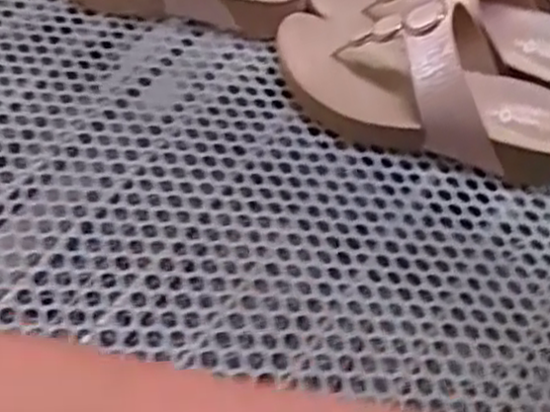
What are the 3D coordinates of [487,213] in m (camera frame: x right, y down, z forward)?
(0.152, 0.006, 0.543)

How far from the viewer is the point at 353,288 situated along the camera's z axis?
19.30 inches

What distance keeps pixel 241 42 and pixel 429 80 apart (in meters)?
0.16

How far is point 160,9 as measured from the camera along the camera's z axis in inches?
23.47

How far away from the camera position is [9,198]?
49.2 centimetres

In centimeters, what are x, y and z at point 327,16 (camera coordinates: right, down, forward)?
(4.2, -15.4, 61.0)

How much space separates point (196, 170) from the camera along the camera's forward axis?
53.0 centimetres

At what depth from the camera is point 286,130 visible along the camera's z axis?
0.56 meters

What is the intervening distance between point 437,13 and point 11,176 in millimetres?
316

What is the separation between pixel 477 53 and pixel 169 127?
9.22 inches

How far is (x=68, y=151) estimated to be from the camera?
523 millimetres

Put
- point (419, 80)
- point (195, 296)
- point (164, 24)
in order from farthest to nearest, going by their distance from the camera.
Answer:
1. point (164, 24)
2. point (419, 80)
3. point (195, 296)

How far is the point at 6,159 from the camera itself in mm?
513

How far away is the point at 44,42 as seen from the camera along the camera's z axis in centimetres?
57.6

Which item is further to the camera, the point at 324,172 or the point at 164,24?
the point at 164,24

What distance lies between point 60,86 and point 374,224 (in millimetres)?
257

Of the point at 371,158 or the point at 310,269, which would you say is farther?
the point at 371,158

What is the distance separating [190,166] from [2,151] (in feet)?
0.44

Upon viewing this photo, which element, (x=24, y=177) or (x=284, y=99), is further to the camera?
(x=284, y=99)

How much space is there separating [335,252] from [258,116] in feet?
0.42

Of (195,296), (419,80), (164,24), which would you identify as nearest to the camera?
(195,296)

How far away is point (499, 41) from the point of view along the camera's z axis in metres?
0.61

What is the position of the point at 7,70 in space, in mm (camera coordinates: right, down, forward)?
(-206, -104, 558)
